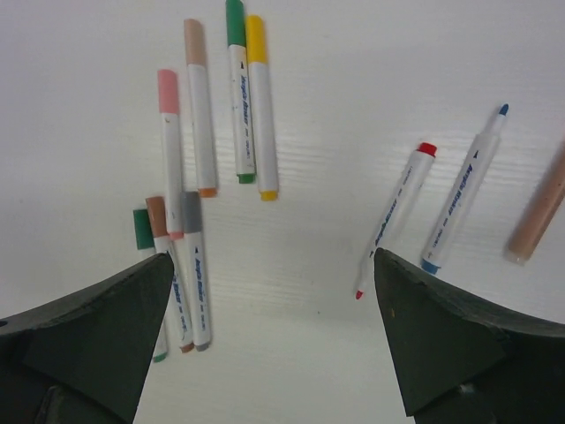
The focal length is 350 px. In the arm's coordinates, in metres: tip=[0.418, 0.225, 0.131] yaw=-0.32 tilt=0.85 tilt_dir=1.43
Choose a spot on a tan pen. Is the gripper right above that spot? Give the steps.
Tan pen: at (546, 200)
Where the gripper would land: (304, 235)
Gap right in the picture ≈ 0.147 m
Gap up in the picture ≈ 0.023 m
Picture right, in the arm's axes = (cos(yaw), sin(yaw)) = (cos(-0.32), sin(-0.32)) = (0.949, -0.315)
Picture up, in the arm's axes = (-sin(yaw), cos(yaw)) = (0.315, 0.949)
Move = gap right × picture right + gap up × picture up = 0.147 × (0.949, -0.315) + 0.023 × (0.315, 0.949) = (0.147, -0.024) m
Goal = tip + move = (0.418, 0.225) + (0.147, -0.024) = (0.565, 0.201) m
Distance to move = √(0.147² + (-0.024)²) = 0.149 m
Lined up (within 0.02 m)? 0.149 ≥ 0.02, so no
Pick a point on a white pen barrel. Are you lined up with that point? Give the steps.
White pen barrel: at (261, 103)
Where the gripper would land: (304, 235)
Gap right in the picture ≈ -0.027 m
Gap up in the picture ≈ 0.090 m
Picture right, in the arm's axes = (cos(yaw), sin(yaw)) = (cos(-0.32), sin(-0.32)) = (0.949, -0.315)
Picture up, in the arm's axes = (-sin(yaw), cos(yaw)) = (0.315, 0.949)
Move = gap right × picture right + gap up × picture up = -0.027 × (0.949, -0.315) + 0.090 × (0.315, 0.949) = (0.003, 0.094) m
Goal = tip + move = (0.418, 0.225) + (0.003, 0.094) = (0.421, 0.319) m
Distance to move = √(0.003² + 0.094²) = 0.094 m
Lined up (within 0.02 m)? 0.094 ≥ 0.02, so no
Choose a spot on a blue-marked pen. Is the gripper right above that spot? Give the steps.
Blue-marked pen: at (481, 152)
Where the gripper would land: (304, 235)
Gap right in the picture ≈ 0.111 m
Gap up in the picture ≈ 0.053 m
Picture right, in the arm's axes = (cos(yaw), sin(yaw)) = (cos(-0.32), sin(-0.32)) = (0.949, -0.315)
Picture up, in the arm's axes = (-sin(yaw), cos(yaw)) = (0.315, 0.949)
Move = gap right × picture right + gap up × picture up = 0.111 × (0.949, -0.315) + 0.053 × (0.315, 0.949) = (0.122, 0.015) m
Goal = tip + move = (0.418, 0.225) + (0.122, 0.015) = (0.540, 0.240) m
Distance to move = √(0.122² + 0.015²) = 0.123 m
Lined up (within 0.02 m)? 0.123 ≥ 0.02, so no
